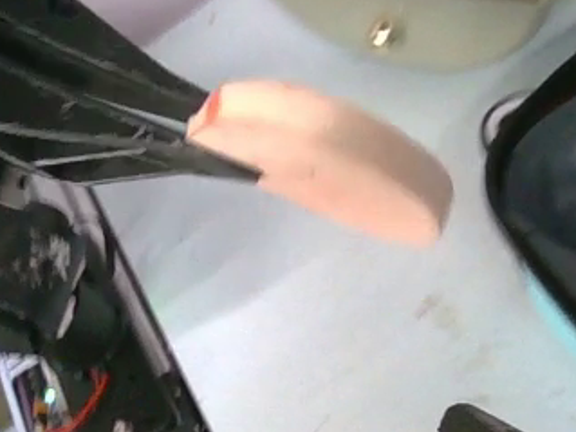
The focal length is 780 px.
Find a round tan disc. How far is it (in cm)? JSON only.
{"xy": [340, 163], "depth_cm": 22.4}
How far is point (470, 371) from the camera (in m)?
0.461
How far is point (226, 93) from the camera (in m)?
0.230
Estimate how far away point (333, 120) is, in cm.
21.9
